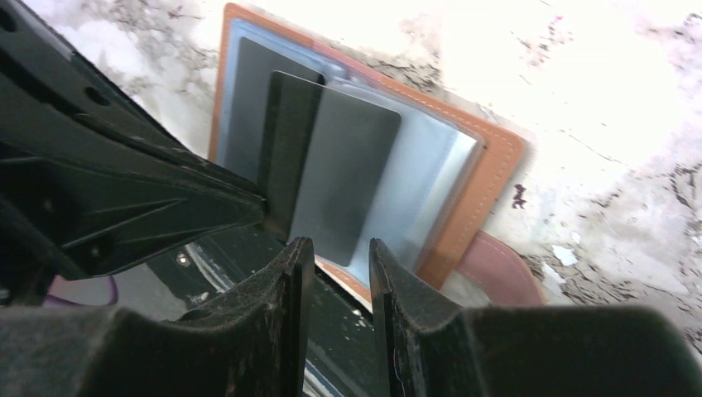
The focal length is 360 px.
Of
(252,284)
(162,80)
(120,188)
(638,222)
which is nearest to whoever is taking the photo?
(252,284)

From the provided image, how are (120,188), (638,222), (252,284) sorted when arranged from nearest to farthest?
(252,284)
(638,222)
(120,188)

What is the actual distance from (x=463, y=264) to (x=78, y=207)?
158 mm

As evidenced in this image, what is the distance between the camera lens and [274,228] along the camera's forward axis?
7.13 inches

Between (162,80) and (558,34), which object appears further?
(162,80)

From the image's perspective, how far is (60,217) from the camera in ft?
0.445

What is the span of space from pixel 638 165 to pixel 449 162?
0.191 feet

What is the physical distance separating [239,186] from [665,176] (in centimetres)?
15.8

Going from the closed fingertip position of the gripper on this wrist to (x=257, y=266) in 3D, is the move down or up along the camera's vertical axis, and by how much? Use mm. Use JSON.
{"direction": "down", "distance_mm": 24}

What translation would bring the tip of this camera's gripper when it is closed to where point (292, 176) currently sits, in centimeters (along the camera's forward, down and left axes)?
(1.4, -3.0, 2.2)

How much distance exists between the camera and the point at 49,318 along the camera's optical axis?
3.3 centimetres

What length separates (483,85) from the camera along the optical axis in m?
0.131

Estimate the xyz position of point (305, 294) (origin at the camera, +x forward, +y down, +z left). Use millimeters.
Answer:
(123, 32, 17)

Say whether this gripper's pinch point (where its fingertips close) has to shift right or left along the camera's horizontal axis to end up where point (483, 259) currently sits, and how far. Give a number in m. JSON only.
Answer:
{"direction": "right", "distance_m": 0.058}

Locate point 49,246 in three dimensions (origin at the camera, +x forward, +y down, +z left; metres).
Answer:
(0.135, 0.018, 0.115)

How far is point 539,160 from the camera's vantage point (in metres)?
0.126

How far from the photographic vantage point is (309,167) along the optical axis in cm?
15.8

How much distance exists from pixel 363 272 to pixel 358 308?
0.089ft

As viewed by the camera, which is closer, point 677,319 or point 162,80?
point 677,319

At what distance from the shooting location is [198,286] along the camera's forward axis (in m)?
0.270

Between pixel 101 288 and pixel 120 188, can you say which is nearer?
pixel 120 188

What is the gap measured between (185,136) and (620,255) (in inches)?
9.55

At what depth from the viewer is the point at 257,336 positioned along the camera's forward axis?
6.6 centimetres

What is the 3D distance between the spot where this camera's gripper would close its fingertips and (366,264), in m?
0.030

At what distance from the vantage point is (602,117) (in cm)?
11.3

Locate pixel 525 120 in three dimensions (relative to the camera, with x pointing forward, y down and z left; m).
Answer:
(0.126, -0.028, -0.061)

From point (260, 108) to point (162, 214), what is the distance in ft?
0.220
